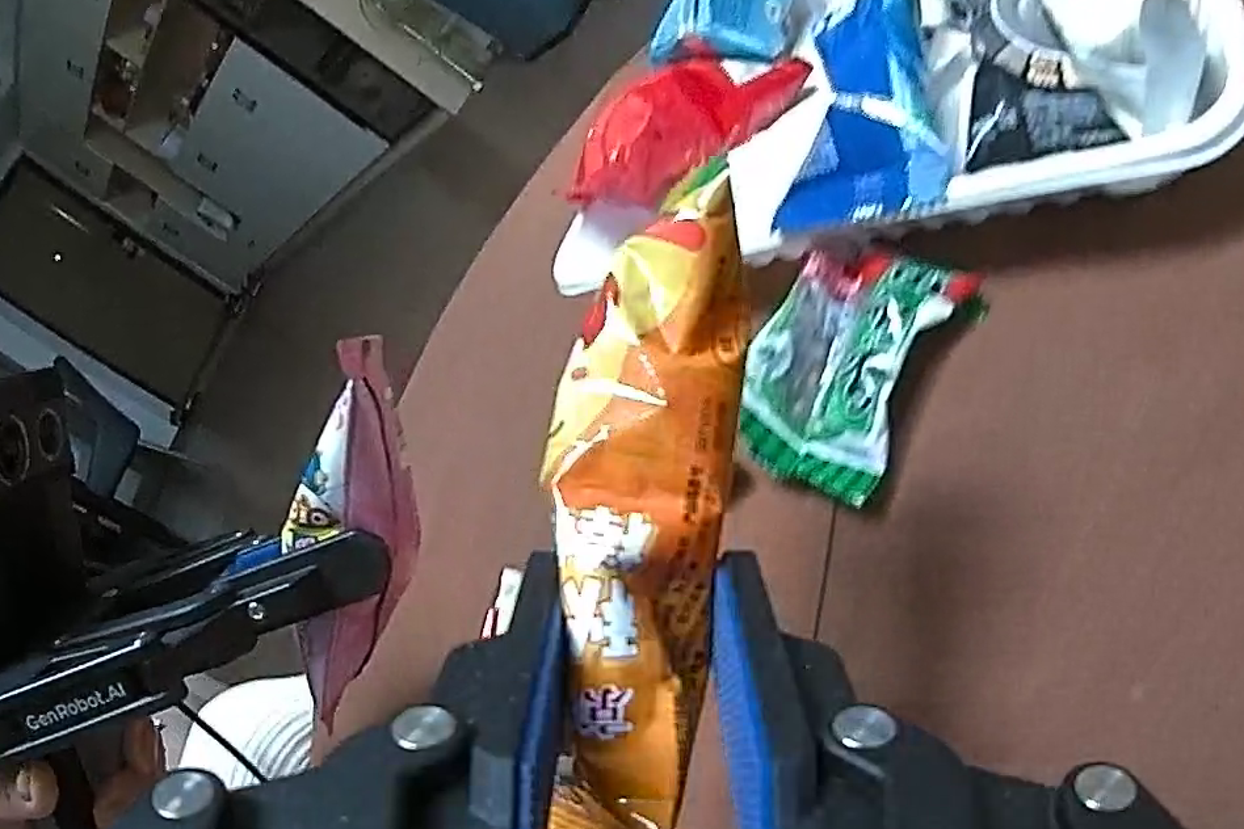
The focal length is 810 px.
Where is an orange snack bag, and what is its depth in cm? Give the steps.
Pixel: (646, 402)
Opposite edges: (554, 515), (719, 536)
Apparent span = √((719 − 554)² + (536 − 515)²) = 166 px
Actual span ≈ 2.2 cm
Distance from the camera = focal length × actual span ÷ apparent span = 810 × 2.2 ÷ 166 = 10.7 cm
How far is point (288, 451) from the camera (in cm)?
248.6
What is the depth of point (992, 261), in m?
0.216
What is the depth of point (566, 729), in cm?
9.7
